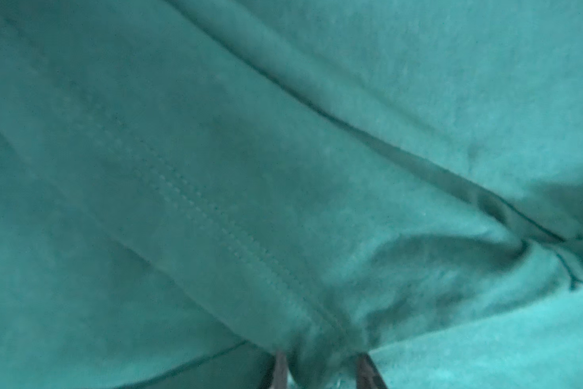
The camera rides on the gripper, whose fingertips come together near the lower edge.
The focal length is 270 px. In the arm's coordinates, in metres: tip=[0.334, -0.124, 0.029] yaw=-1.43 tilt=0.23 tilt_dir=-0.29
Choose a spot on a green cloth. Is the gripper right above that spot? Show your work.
Green cloth: pixel (414, 174)
Spot straight below the gripper: (320, 366)
Offset right in the image ≈ 0.034 m
Offset up in the image ≈ 0.062 m
Image right, in the arm's axes = (cos(yaw), sin(yaw)) = (cos(-1.43), sin(-1.43)) = (0.140, -0.990)
Image up, in the arm's axes = (-sin(yaw), cos(yaw)) = (0.990, 0.140)
Move = offset right * image right + offset up * image up = 0.034 * (0.140, -0.990) + 0.062 * (0.990, 0.140) = (0.066, -0.025) m
Goal = tip + move = (0.334, -0.124) + (0.066, -0.025) = (0.400, -0.149) m
Length of the move = sqrt(0.066^2 + (-0.025)^2) = 0.071 m
Lined up (within 0.02 m)? 0.071 >= 0.02, so no
